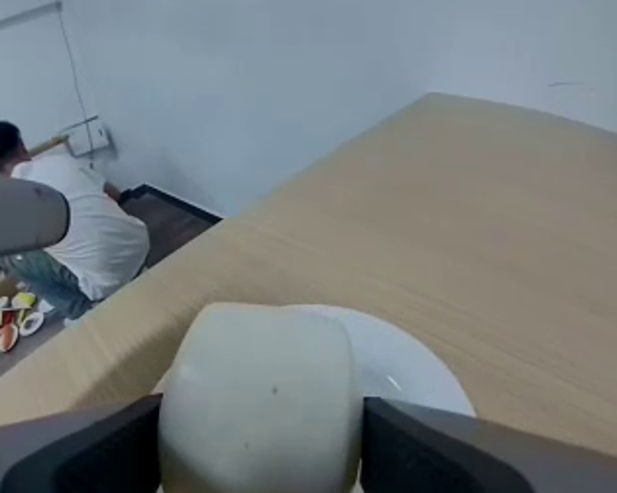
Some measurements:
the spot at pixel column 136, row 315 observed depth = 18.8 centimeters.
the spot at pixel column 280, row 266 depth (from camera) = 22.0 centimeters.
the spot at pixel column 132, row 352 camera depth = 16.4 centimeters.
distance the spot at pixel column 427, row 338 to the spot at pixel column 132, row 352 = 18.2 centimeters.
